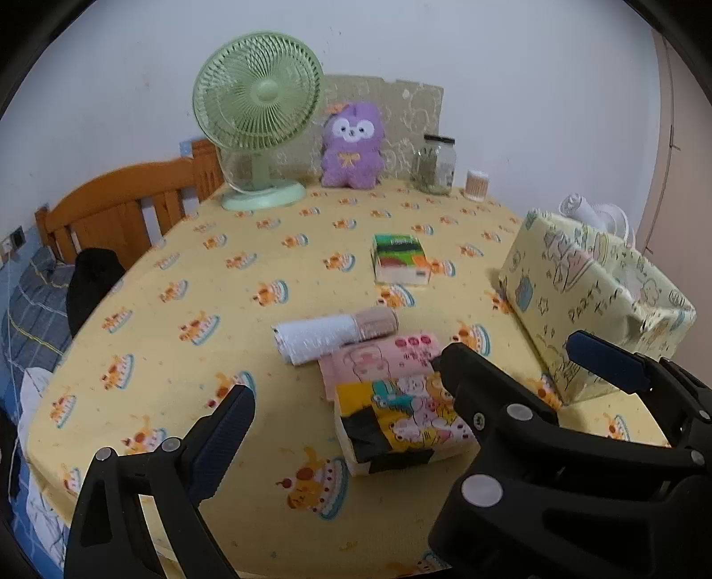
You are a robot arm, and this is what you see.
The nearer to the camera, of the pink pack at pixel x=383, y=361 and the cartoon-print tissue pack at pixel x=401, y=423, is the cartoon-print tissue pack.
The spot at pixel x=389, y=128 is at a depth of 57 centimetres.
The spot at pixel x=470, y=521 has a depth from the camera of 4 centimetres.
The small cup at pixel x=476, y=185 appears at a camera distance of 56 centimetres.
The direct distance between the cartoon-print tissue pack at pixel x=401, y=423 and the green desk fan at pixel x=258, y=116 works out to 43 centimetres.
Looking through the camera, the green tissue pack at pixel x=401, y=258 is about 27 centimetres away.
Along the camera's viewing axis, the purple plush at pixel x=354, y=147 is 51 centimetres out.
